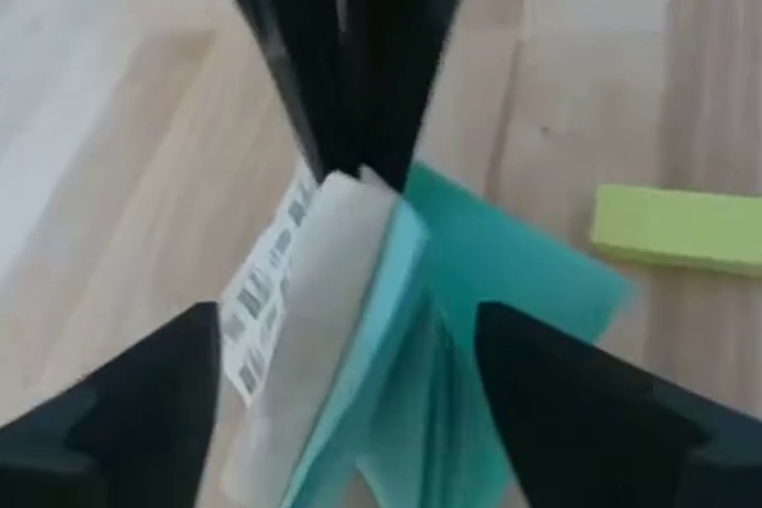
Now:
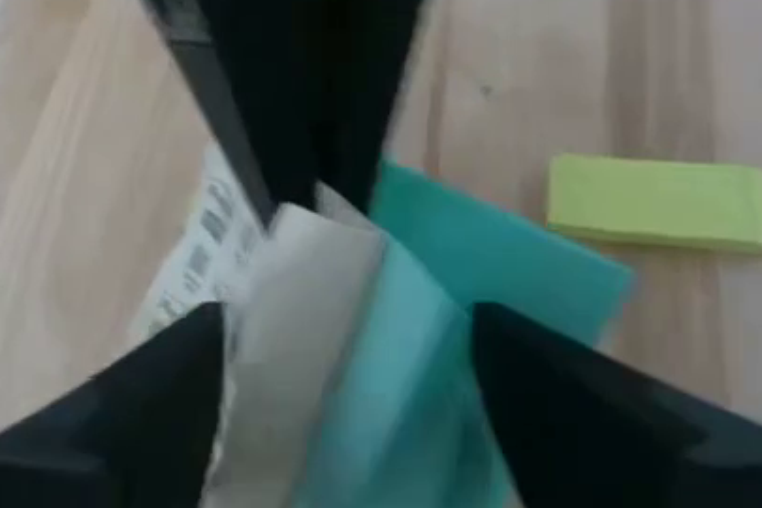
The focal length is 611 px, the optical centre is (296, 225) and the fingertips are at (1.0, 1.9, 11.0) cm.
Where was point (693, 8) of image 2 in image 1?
[749, 64]
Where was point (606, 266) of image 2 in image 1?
[613, 275]
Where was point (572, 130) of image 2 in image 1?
[625, 169]
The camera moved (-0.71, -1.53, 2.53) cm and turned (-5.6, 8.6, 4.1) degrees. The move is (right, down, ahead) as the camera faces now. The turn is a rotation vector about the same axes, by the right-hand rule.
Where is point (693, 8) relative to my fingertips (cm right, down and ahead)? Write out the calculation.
In image 1: (749, 64)
Lens distortion: small
With the camera's turn undone = (749, 64) rotated by (5.6, -8.6, -4.1) degrees = (618, -11)
Disparity in x = 618 − 693 = -75 px
Pixels from centre = 618 − 296 = 322 px
Depth = (focal length × move right − pixels from centre × move ahead) ÷ disparity = (611 × (-0.71) − 322 × 2.53) ÷ (-75) = (-433.81 − 814.66) ÷ (-75) = -1248.47 ÷ (-75) = 16.6 cm
Right of the camera ≈ 10.9 cm
Down from the camera ≈ -6.0 cm
From the fingertips = (right, down, depth) − fingertips = (10.9, -6.0, 16.6) − (1.0, 1.9, 11.0) = (9.9, -7.9, 5.6) cm
Would the fingertips close on that exact spot? no
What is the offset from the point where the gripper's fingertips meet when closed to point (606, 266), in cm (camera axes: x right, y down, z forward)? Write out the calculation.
In image 1: (613, 275)
Lens distortion: small
With the camera's turn undone = (613, 275) rotated by (5.6, -8.6, -4.1) degrees = (504, 196)
Disparity in x = 504 − 606 = -102 px
Pixels from centre = 504 − 296 = 208 px
Depth = (focal length × move right − pixels from centre × move ahead) ÷ disparity = (611 × (-0.71) − 208 × 2.53) ÷ (-102) = (-433.81 − 526.24) ÷ (-102) = -960.05 ÷ (-102) = 9.4 cm
Right of the camera = (x − centre x) × depth ÷ focal length = (606 − 296) × 9.4 ÷ 611 = 4.8 cm
Down from the camera = (y − centre y) × depth ÷ focal length = (266 − 225) × 9.4 ÷ 611 = 0.6 cm
From the fingertips = (right, down, depth) − fingertips = (4.8, 0.6, 9.4) − (1.0, 1.9, 11.0) = (3.8, -1.3, -1.6) cm
Would the fingertips close on that exact spot? maybe
